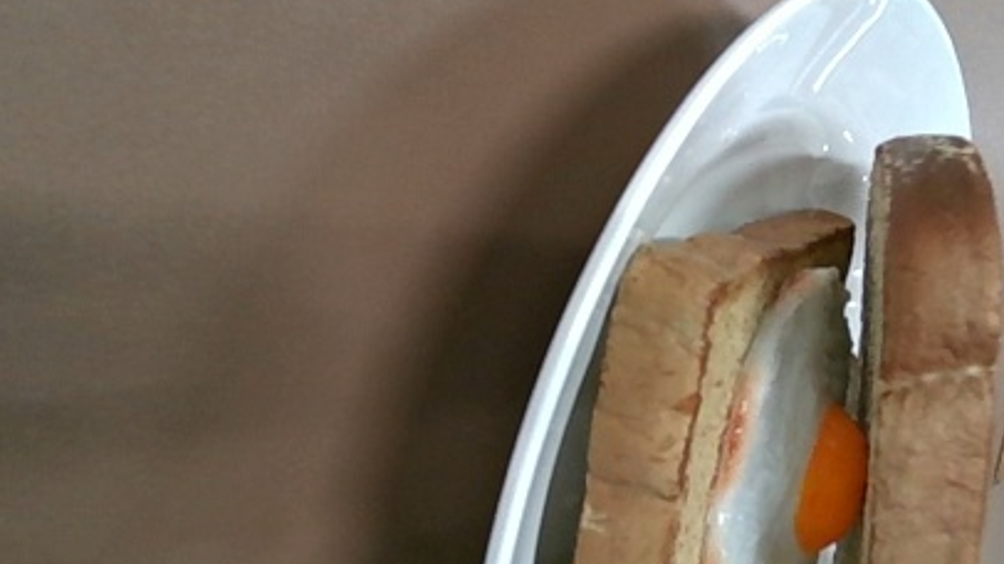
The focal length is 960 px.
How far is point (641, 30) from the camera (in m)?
0.183
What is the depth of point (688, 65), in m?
0.200
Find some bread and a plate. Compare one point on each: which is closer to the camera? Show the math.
Bread: pixel (935, 295), depth ≈ 15.7 cm
Plate: pixel (849, 70), depth ≈ 21.8 cm
Depths: 15.7 < 21.8
Answer: bread
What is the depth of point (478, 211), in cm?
15.7
